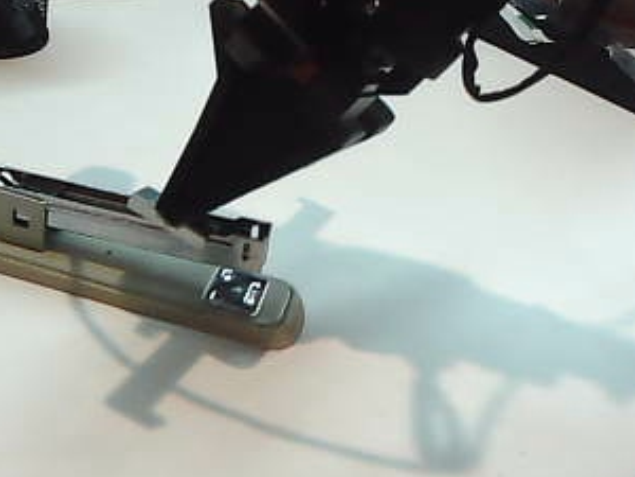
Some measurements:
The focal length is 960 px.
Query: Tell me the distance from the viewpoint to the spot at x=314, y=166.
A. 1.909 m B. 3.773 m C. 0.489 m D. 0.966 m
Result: C.
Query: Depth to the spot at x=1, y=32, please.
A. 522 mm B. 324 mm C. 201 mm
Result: A.
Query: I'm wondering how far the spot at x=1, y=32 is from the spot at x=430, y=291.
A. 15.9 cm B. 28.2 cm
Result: B.
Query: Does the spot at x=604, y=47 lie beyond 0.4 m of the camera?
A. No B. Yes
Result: B.
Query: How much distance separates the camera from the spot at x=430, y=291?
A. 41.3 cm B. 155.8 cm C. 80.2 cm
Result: A.
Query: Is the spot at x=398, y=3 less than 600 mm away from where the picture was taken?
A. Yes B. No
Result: A.
